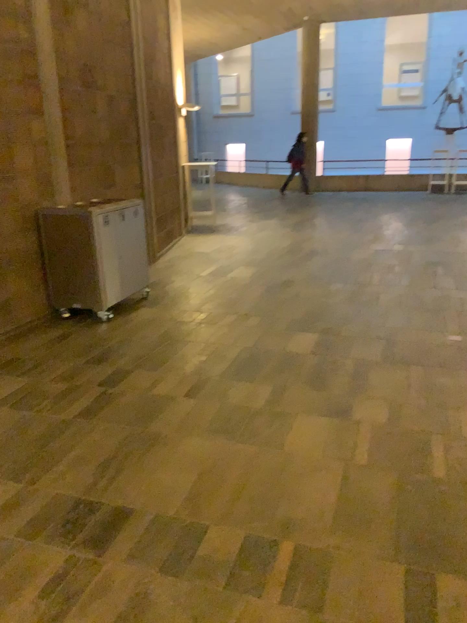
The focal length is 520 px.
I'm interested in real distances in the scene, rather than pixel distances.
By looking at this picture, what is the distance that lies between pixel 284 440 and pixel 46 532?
125 cm

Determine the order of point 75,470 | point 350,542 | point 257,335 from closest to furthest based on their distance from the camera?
point 350,542 → point 75,470 → point 257,335

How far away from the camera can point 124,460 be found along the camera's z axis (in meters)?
2.63

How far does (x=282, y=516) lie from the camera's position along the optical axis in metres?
2.21

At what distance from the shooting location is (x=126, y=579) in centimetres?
190

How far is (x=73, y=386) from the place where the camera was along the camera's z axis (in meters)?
3.46

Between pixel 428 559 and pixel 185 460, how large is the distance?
1196mm

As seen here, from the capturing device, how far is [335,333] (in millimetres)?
4289

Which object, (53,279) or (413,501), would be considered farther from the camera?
(53,279)

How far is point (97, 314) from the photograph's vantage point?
477cm

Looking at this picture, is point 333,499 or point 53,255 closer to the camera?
point 333,499

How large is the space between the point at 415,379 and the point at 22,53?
4079 mm

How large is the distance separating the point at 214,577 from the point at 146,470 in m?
0.76

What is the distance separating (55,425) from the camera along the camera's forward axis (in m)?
2.98

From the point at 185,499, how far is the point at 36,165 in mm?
3525

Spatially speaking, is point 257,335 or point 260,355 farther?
point 257,335

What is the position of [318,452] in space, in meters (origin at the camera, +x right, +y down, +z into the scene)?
(0.44, 0.76, 2.66)

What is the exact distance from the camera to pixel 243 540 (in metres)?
2.07

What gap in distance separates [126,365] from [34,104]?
99.2 inches

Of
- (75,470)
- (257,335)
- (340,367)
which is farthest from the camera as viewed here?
(257,335)

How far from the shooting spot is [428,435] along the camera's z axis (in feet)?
9.14

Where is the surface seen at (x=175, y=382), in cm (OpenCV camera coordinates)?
(-39, 52, 348)

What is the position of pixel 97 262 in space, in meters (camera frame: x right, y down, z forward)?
(-1.19, -0.37, 4.55)
